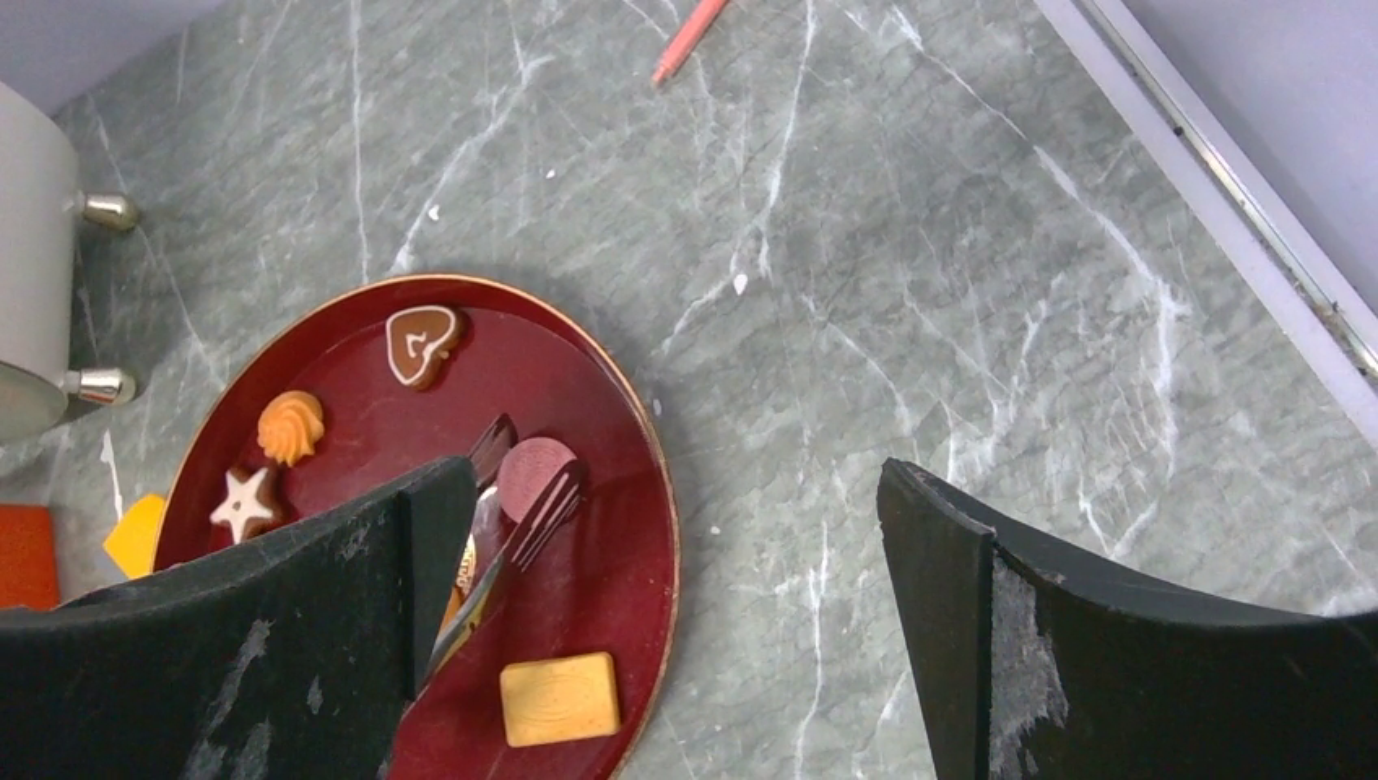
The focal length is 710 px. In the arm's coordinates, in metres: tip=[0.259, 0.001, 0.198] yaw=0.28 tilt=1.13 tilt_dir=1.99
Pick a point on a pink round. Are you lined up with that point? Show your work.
Pink round: pixel (533, 475)
Going straight down, the gripper lands at: (804, 522)
Offset right in the image ≈ -0.134 m
Offset up in the image ≈ 0.024 m
Image right, in the arm's axes = (cos(yaw), sin(yaw)) = (cos(0.28), sin(0.28)) = (0.961, 0.276)
Image up, in the arm's axes = (-sin(yaw), cos(yaw)) = (-0.276, 0.961)
Move = offset right × image right + offset up × image up = -0.134 × (0.961, 0.276) + 0.024 × (-0.276, 0.961) = (-0.135, -0.014) m
New position = tip + move = (0.259, 0.001) + (-0.135, -0.014) = (0.124, -0.013) m
Length of the move = √((-0.135)² + (-0.014)²) = 0.136 m
Lined up (within 0.02 m)? 0.136 ≥ 0.02, so no
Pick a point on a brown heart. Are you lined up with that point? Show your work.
Brown heart: pixel (423, 345)
Going straight down, the gripper lands at: (804, 522)
Offset right in the image ≈ -0.201 m
Offset up in the image ≈ 0.095 m
Image right, in the arm's axes = (cos(yaw), sin(yaw)) = (cos(0.28), sin(0.28)) = (0.961, 0.276)
Image up, in the arm's axes = (-sin(yaw), cos(yaw)) = (-0.276, 0.961)
Move = offset right × image right + offset up × image up = -0.201 × (0.961, 0.276) + 0.095 × (-0.276, 0.961) = (-0.219, 0.036) m
New position = tip + move = (0.259, 0.001) + (-0.219, 0.036) = (0.040, 0.037) m
Length of the move = √((-0.219)² + 0.036²) = 0.222 m
Lined up (within 0.02 m)? 0.222 ≥ 0.02, so no
